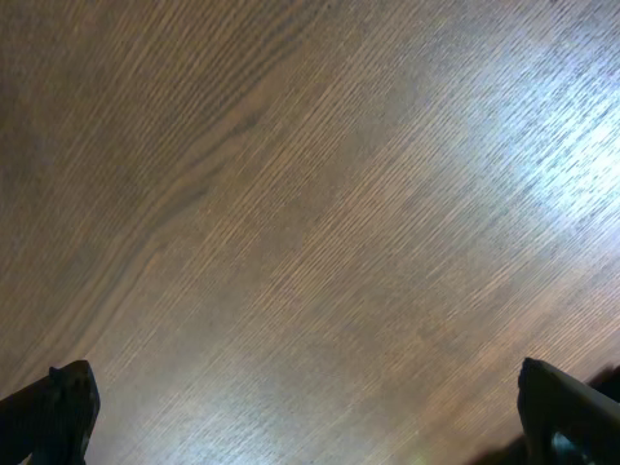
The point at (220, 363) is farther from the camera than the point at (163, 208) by 1.8 inches.
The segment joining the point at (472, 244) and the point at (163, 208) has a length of 7.5 inches.
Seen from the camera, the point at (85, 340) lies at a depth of 10.9 inches.
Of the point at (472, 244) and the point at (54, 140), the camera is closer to the point at (54, 140).
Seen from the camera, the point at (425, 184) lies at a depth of 9.8 inches.
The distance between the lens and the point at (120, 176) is 9.3 inches.
